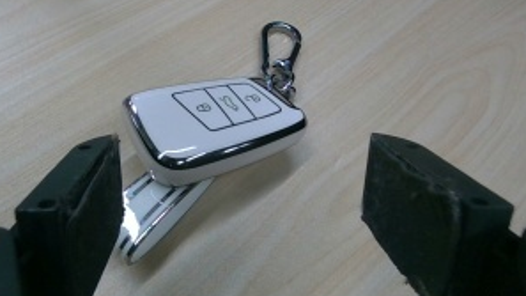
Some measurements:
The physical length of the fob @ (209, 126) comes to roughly 6.6 cm.
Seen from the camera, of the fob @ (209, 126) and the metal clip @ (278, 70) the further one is the metal clip.
